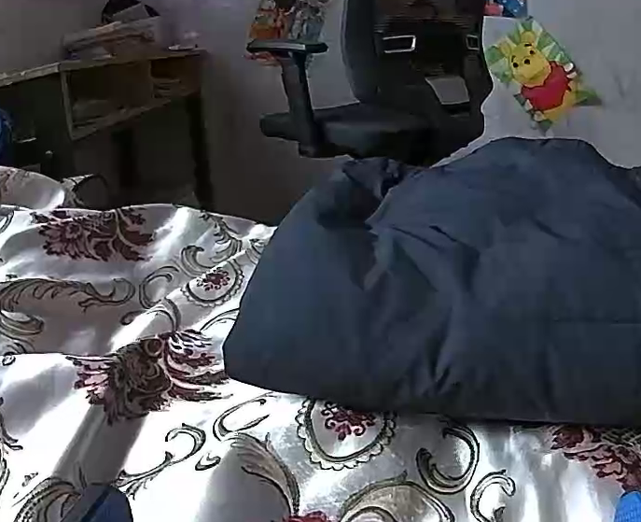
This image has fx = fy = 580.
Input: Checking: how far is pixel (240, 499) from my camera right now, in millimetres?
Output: 284
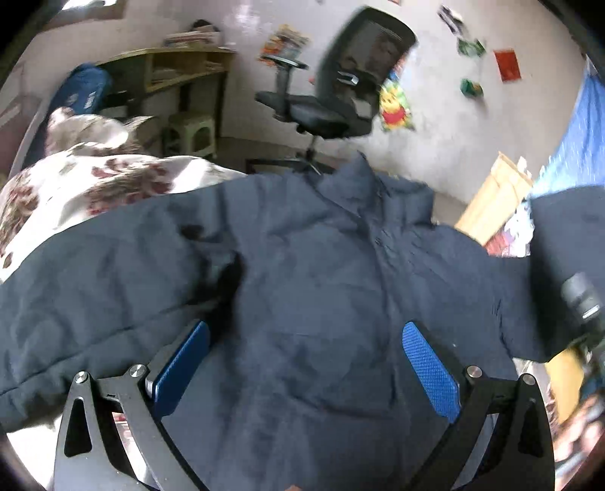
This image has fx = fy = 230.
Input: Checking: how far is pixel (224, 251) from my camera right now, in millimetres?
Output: 258
